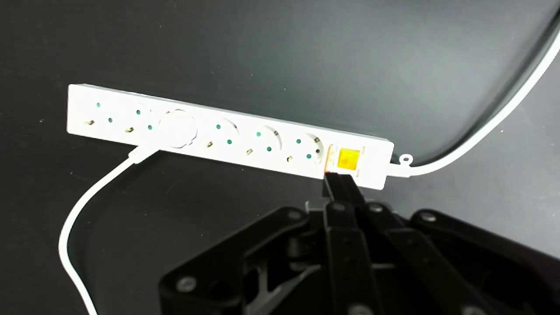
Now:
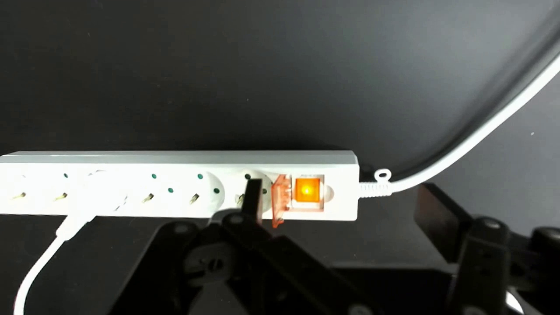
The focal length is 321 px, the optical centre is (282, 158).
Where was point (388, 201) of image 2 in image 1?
[405, 188]
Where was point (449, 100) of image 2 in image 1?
[457, 107]
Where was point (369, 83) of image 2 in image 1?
[396, 89]
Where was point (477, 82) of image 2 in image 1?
[478, 94]
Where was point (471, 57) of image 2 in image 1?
[475, 74]
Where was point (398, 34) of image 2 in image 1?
[420, 52]
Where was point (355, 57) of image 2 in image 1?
[387, 67]
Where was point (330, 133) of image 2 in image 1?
[362, 127]
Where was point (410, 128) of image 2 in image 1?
[426, 127]
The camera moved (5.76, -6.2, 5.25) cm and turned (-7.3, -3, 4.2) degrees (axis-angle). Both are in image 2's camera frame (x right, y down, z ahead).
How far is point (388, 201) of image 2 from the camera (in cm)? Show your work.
Match in image 1: (405, 188)
Lens distortion: small
Without the rotation = (405, 188) rotated by (7.3, 3, -4.2) degrees = (425, 137)
Shift in y = 137 - 201 = -64 px
Pixels from centre = 137 - 158 = -21 px
Depth = (focal length · move down - pixels from centre · move ahead) / shift = (321 · (-6.2) - (-21) · 5.25) / (-64) = (-1990.2 - (-110.25)) / (-64) = -1879.95 / (-64) = 29.4 cm
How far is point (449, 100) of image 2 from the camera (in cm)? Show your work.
Match in image 1: (457, 107)
Lens distortion: small
Without the rotation = (457, 107) rotated by (7.3, 3, -4.2) degrees = (480, 47)
Shift in y = 47 - 100 = -53 px
Pixels from centre = 47 - 158 = -111 px
Depth = (focal length · move down - pixels from centre · move ahead) / shift = (321 · (-6.2) - (-111) · 5.25) / (-53) = (-1990.2 - (-582.75)) / (-53) = -1407.45 / (-53) = 26.6 cm
